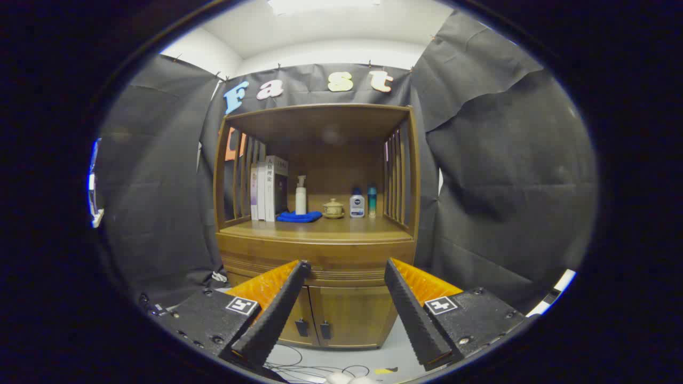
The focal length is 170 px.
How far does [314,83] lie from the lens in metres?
1.033

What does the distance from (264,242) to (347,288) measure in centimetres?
24.9

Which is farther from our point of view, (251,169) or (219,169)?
(251,169)

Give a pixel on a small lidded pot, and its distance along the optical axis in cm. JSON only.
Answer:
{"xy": [333, 208], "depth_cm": 65.6}

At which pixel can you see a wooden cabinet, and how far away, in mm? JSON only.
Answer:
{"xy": [320, 256], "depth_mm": 378}

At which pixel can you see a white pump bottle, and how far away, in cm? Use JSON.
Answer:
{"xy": [301, 197], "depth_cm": 68.7}

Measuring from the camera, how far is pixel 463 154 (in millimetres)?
665

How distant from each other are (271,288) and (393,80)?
4.981ft

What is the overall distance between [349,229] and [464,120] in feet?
2.531

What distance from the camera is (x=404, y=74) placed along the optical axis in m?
1.026

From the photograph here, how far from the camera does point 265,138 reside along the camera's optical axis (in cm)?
60.9

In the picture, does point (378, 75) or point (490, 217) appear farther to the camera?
point (378, 75)

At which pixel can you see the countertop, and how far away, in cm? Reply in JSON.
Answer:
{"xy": [320, 226], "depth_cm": 52.8}

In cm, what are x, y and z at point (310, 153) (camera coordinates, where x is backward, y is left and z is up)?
(-72.1, 15.7, 20.5)

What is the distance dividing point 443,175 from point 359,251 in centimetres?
80.0

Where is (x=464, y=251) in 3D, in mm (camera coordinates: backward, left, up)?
(-646, -578, -318)

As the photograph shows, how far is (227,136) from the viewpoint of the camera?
407mm

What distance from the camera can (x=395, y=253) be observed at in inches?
14.84

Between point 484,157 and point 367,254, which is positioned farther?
point 484,157

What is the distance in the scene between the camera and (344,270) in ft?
1.240

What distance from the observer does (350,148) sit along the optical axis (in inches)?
28.40
